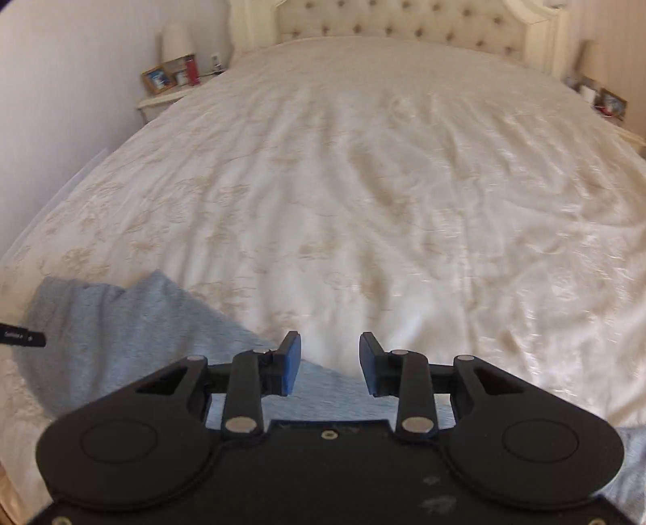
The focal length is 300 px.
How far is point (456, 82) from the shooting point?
0.752 m

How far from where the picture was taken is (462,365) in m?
0.083

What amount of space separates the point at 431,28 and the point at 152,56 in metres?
1.670

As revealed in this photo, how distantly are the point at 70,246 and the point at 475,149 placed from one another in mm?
769

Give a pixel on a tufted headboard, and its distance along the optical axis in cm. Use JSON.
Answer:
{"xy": [403, 24], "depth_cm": 111.9}

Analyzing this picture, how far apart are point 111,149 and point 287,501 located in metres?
1.901

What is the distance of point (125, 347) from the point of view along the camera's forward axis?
0.254 meters

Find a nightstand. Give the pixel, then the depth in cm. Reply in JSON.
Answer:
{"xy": [169, 93], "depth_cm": 125.9}

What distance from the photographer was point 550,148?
500 mm

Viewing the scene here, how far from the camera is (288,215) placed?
37.7cm

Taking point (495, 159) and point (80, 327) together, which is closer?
point (80, 327)

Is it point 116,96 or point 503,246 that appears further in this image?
point 116,96

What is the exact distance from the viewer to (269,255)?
13.10 inches

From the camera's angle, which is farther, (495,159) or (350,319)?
(495,159)

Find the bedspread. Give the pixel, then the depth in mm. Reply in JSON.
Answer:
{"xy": [363, 201], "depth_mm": 394}

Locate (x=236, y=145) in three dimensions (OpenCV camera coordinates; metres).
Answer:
(-0.177, -0.238, 0.531)

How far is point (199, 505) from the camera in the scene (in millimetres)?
35

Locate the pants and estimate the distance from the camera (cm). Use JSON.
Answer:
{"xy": [120, 330], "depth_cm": 26.4}

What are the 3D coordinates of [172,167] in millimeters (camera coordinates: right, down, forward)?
(-301, -196, 504)

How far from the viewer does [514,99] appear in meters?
0.691

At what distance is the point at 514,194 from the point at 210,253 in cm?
44.3
